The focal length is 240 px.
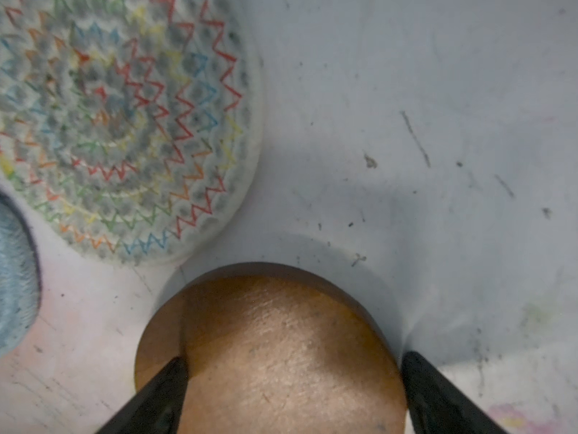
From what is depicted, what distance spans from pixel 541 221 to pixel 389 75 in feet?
0.214

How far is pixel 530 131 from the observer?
72 mm

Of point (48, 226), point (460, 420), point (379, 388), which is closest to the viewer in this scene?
point (460, 420)

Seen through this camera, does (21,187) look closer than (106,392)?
Yes

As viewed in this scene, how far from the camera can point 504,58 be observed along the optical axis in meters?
0.070

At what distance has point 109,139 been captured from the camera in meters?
0.086

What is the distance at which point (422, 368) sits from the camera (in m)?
0.080

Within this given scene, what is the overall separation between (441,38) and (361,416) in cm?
11.9

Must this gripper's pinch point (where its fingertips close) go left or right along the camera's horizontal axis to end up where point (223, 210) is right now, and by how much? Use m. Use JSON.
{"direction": "left", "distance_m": 0.023}

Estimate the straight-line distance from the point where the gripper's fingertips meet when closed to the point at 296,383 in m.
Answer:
0.006

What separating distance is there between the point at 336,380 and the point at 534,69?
109mm

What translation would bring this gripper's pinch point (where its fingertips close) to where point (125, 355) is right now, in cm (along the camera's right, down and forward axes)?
(-7.8, 0.7, 2.2)

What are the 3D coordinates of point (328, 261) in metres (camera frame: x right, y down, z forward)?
(0.015, 0.016, 0.090)

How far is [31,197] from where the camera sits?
96 millimetres

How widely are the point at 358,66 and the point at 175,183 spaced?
6.9 centimetres

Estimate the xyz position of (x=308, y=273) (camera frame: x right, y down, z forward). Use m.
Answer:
(0.007, 0.020, 0.089)

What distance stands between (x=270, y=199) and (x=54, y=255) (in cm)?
10.1

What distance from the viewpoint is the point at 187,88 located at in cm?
7.8

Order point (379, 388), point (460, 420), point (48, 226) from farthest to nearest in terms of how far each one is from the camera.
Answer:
point (48, 226)
point (379, 388)
point (460, 420)

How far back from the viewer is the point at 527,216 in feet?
0.253

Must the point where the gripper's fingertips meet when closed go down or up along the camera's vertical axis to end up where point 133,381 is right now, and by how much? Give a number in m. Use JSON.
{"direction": "down", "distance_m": 0.021}

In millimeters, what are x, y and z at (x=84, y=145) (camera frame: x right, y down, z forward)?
(-72, -23, 88)

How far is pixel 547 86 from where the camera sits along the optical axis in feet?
0.229

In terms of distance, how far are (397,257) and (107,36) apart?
116mm

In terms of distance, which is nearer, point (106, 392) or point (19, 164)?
point (19, 164)

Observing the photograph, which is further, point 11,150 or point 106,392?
point 106,392

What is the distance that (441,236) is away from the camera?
82 millimetres
